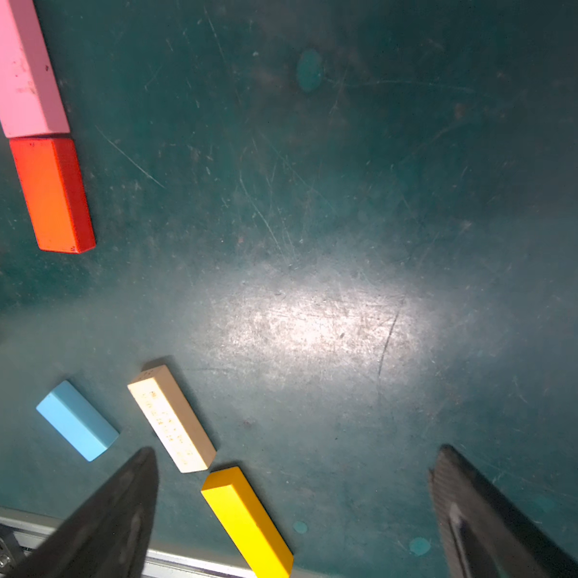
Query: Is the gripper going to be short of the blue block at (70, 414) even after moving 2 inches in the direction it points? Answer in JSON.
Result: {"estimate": true}
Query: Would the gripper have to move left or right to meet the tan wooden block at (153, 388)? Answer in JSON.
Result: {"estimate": "left"}
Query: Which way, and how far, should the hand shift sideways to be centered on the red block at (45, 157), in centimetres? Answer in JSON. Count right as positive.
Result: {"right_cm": -13.1}
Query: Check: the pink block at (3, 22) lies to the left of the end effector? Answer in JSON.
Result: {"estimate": true}
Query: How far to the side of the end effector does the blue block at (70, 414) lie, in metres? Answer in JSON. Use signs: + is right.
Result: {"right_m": -0.165}
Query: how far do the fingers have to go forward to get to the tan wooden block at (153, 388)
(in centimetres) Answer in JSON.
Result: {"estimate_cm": 10.1}
